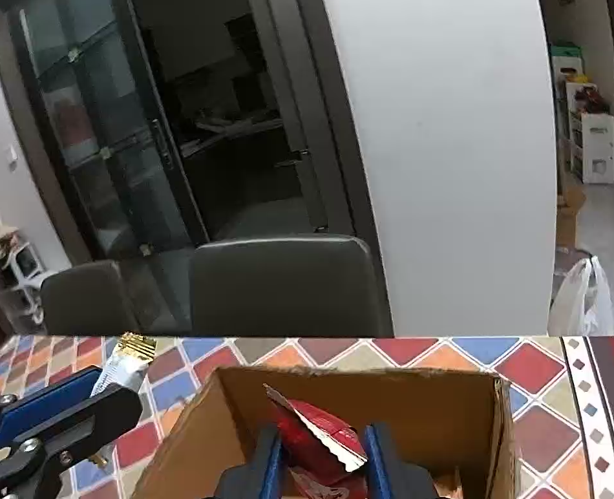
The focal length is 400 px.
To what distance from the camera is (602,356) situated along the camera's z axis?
378 millimetres

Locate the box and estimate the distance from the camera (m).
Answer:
[183,463], 0.256 m

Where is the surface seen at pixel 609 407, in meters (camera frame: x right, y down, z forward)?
(0.327, 0.153, 0.312)

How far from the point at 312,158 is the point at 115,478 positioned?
1.293 meters

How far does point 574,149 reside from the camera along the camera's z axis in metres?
2.784

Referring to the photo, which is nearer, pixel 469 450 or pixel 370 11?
pixel 469 450

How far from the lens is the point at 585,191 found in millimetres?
2554

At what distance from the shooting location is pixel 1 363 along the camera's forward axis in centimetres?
80.7

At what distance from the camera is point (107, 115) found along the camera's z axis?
1499mm

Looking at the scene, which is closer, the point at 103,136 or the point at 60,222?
the point at 103,136

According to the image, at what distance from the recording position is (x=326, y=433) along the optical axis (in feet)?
0.327

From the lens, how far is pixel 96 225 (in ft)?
5.966

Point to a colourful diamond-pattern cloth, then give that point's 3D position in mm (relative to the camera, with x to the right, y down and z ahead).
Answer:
(597, 450), at (287, 182, 276)

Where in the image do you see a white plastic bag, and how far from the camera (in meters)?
[581,295], 1.144 meters

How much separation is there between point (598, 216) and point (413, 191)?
188.0 centimetres

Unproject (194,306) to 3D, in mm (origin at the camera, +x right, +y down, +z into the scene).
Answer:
(-214, 104, 735)

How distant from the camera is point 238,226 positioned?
3.175 m

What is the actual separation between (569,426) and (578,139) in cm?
326.4

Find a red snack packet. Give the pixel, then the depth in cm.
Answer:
(322, 450), 9.7 cm

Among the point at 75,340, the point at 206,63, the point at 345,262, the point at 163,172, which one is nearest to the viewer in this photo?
the point at 345,262

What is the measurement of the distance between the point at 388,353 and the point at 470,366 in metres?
0.109
